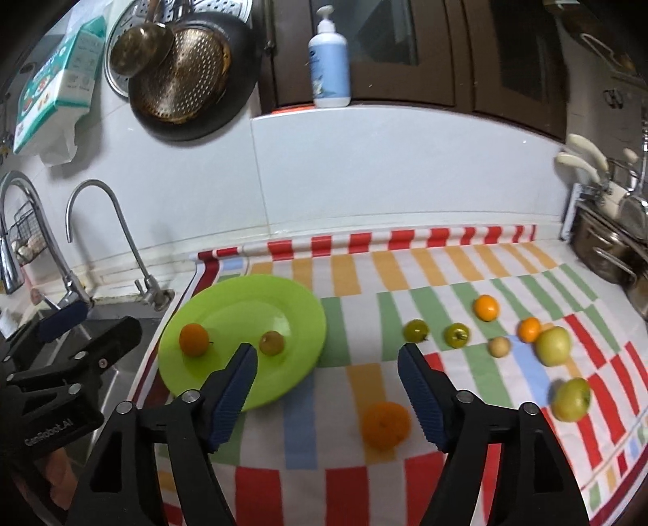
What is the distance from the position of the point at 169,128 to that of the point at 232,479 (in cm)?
44.8

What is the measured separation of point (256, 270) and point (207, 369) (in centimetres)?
20.4

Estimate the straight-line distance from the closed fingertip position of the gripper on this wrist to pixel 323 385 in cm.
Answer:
13.1

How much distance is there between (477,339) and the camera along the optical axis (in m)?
0.262

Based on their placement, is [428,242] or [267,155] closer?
[267,155]

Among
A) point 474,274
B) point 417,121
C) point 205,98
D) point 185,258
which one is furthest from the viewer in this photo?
point 185,258

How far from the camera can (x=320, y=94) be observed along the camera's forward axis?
0.307 meters

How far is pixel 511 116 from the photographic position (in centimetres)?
34.7

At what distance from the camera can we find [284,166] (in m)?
0.361

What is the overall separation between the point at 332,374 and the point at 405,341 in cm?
9.3

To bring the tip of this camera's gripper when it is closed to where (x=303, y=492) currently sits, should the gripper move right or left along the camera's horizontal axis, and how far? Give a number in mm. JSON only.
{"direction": "left", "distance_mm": 22}

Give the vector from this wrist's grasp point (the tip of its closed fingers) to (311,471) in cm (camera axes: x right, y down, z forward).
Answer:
(-1.5, 12.7, 3.7)

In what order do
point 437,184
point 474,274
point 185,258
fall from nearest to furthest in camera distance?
point 474,274 → point 437,184 → point 185,258

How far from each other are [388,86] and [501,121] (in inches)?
10.28

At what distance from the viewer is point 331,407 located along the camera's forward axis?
21.8 centimetres

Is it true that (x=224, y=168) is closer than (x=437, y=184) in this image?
Yes

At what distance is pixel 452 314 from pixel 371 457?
209 mm

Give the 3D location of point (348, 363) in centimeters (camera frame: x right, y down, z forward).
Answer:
(2.2, 9.2, 25.8)

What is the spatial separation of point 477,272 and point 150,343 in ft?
1.795

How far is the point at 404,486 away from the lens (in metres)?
0.146

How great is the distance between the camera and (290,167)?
363 mm

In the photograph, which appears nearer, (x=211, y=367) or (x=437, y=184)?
(x=211, y=367)

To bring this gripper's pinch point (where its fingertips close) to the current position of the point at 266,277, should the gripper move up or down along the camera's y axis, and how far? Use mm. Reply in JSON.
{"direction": "up", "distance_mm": 39}

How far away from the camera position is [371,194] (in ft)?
1.307

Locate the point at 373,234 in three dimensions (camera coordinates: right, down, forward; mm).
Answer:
(76, -76, 413)

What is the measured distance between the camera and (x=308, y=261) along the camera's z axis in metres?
0.425

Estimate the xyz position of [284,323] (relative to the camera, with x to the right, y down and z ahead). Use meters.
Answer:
(-0.055, 0.055, 0.306)
